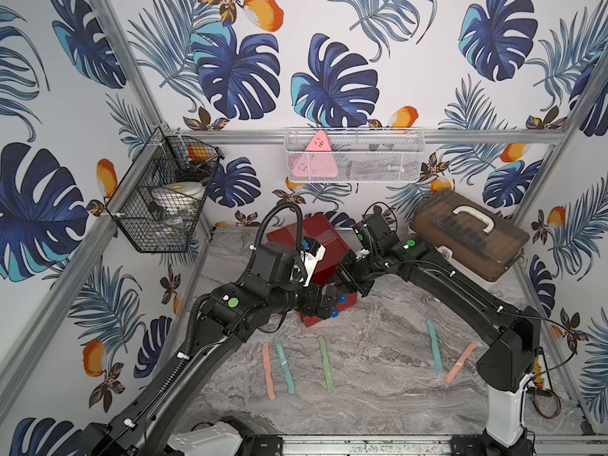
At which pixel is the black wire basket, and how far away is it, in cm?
(159, 203), 83.2 cm
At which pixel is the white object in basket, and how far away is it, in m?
(183, 199), 0.820 m
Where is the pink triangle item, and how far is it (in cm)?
(318, 161), 91.7 cm
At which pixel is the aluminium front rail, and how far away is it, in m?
(303, 455), 0.773 m
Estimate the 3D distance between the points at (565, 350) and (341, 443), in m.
0.730
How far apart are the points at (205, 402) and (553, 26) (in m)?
1.273
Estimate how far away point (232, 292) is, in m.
0.482
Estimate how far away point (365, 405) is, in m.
0.838
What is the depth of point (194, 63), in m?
0.810
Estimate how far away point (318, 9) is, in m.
0.728
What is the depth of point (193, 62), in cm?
80.9
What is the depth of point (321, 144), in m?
0.903
